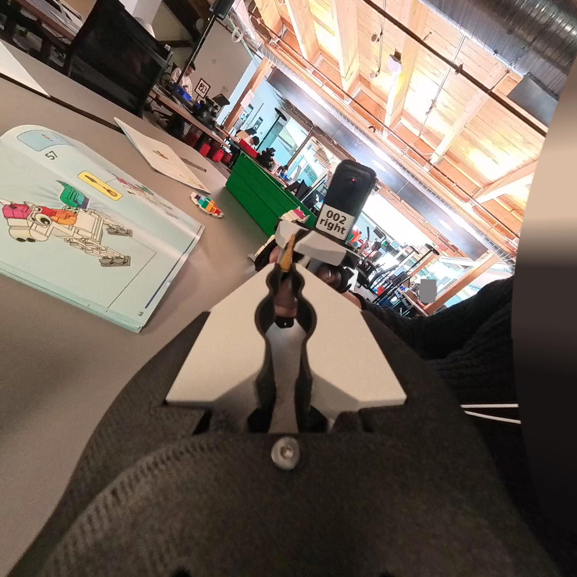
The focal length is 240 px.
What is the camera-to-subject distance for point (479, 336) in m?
0.288

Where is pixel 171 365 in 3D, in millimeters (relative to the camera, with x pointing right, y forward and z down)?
(-35, 73, 23)

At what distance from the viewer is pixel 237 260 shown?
362 millimetres

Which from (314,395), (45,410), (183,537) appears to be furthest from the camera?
(45,410)

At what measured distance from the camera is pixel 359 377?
0.070m

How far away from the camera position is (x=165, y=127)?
4594mm

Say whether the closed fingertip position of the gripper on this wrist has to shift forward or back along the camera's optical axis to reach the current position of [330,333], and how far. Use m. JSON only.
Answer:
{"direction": "back", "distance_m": 0.067}

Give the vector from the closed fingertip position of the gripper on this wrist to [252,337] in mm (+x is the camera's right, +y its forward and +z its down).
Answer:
(-13, -69, 32)

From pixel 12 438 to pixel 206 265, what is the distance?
212 mm

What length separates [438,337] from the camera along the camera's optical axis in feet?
1.274

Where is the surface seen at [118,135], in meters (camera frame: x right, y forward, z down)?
(-0.289, 0.411, -0.261)

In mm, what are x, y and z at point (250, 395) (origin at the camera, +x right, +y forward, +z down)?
(-11, 68, 30)

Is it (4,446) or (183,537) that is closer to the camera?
(183,537)

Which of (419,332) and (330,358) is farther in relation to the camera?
(419,332)

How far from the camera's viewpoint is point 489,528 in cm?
4.1

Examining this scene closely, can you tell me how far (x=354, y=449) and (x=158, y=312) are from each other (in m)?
0.176

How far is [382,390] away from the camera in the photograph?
0.067 metres

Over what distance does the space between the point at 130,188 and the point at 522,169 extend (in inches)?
215.37

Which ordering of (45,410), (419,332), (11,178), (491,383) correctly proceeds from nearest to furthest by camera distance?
(45,410) < (11,178) < (491,383) < (419,332)

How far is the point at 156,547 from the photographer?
1.53 inches

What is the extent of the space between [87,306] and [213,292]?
118 millimetres

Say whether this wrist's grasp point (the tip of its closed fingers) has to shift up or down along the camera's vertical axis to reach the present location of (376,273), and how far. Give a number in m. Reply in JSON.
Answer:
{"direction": "up", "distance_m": 0.287}

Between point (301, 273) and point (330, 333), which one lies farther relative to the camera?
point (301, 273)

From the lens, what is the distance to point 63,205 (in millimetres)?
182

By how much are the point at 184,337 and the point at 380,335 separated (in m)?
0.068

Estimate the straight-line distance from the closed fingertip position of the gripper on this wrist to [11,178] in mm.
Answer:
205

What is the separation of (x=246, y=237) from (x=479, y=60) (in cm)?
441.4
